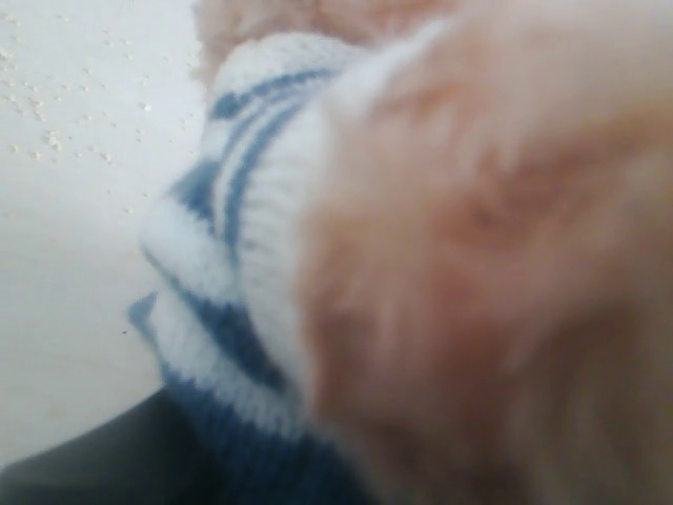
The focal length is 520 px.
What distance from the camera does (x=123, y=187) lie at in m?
0.251

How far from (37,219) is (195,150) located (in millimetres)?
103

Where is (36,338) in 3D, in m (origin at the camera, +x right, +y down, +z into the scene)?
(-0.115, 0.042, 0.202)

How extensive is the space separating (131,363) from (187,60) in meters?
0.178

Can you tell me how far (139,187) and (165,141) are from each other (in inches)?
1.38

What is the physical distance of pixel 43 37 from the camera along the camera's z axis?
23.4 cm

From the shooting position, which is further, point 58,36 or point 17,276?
point 58,36

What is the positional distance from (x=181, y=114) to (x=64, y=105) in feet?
0.230

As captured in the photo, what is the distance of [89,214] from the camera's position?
0.763ft

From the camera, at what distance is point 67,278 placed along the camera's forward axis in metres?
0.218

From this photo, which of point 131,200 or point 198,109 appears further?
point 198,109

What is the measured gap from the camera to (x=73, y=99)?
0.785 ft

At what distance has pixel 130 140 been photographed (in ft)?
0.856

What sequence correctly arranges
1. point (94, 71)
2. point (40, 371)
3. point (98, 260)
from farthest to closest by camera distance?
point (94, 71)
point (98, 260)
point (40, 371)

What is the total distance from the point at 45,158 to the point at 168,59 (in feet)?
0.342

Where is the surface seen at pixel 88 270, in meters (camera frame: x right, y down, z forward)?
(-0.107, 0.018, 0.226)

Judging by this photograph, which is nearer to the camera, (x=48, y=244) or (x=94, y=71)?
(x=48, y=244)

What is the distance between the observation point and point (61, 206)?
22.3 cm

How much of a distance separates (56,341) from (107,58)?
0.461 ft

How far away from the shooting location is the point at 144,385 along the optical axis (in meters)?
0.236

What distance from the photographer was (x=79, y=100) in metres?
0.242

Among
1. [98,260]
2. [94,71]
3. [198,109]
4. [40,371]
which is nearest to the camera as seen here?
[40,371]

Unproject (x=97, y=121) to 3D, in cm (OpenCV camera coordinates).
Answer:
(-11.2, -5.1, 24.8)
